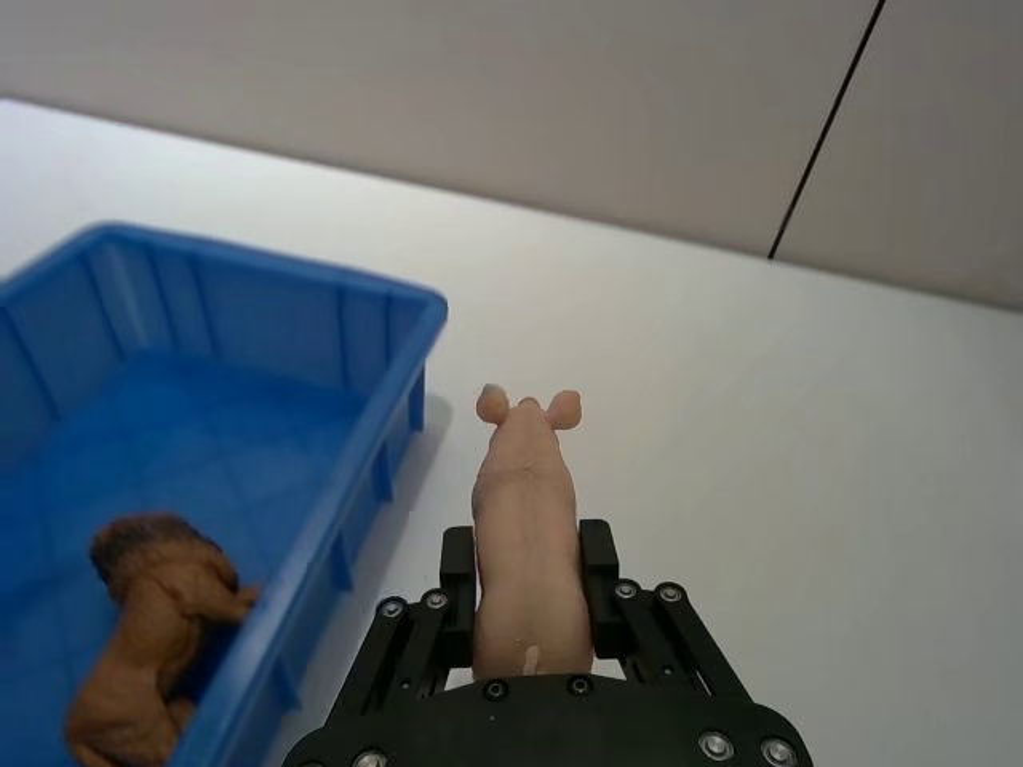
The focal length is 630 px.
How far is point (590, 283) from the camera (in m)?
0.448
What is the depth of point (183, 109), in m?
0.540
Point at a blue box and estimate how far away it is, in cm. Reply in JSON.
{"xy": [229, 387], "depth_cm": 32.5}
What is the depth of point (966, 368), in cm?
42.4
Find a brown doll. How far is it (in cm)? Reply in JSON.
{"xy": [531, 615], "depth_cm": 14.5}
